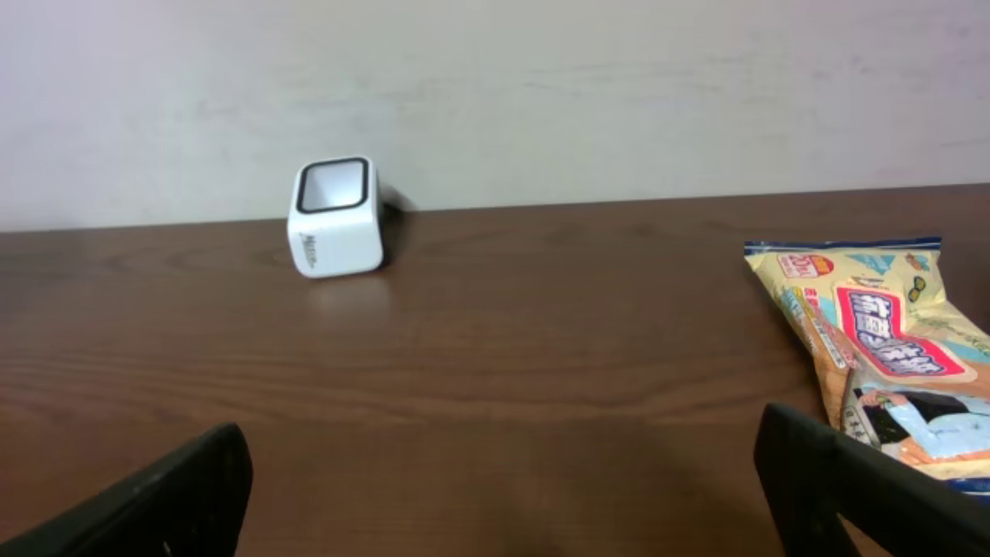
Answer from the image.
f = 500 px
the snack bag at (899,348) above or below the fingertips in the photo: Above
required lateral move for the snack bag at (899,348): Right
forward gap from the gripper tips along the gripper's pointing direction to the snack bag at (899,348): 7.6 inches
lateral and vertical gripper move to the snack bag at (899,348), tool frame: 10.0 inches to the right, then 3.9 inches down
